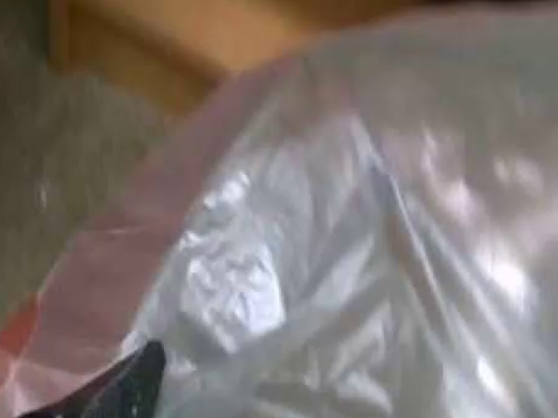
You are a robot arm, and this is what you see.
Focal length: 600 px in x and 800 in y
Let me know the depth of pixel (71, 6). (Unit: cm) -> Approximately 49.2 cm.
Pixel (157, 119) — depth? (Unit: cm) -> Approximately 52.7 cm.
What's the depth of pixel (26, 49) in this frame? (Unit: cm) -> Approximately 52.0 cm.
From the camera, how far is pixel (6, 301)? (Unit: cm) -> Approximately 41.6 cm.
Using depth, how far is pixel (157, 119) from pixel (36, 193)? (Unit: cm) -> Approximately 11.1 cm.
